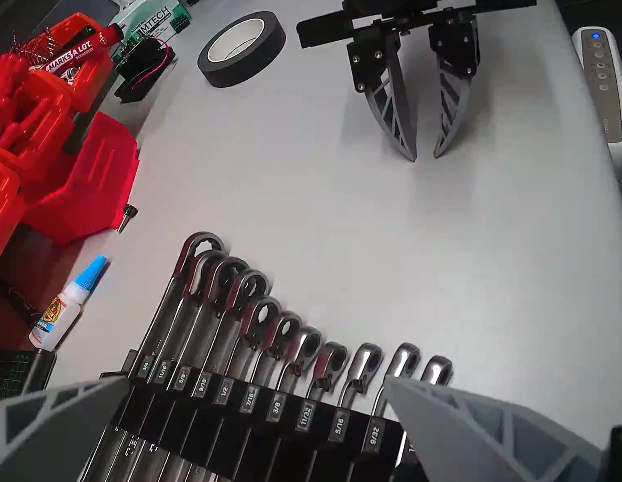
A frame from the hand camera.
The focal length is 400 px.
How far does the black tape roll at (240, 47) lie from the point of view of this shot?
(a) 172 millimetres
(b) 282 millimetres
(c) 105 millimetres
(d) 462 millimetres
d

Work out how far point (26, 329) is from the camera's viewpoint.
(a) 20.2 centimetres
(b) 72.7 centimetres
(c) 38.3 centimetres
c

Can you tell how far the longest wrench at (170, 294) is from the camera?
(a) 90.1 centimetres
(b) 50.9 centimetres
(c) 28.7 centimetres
c

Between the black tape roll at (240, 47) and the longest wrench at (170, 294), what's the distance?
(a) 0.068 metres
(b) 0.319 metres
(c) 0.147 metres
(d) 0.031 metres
b

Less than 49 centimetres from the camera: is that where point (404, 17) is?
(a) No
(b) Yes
b

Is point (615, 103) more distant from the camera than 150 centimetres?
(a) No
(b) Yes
a

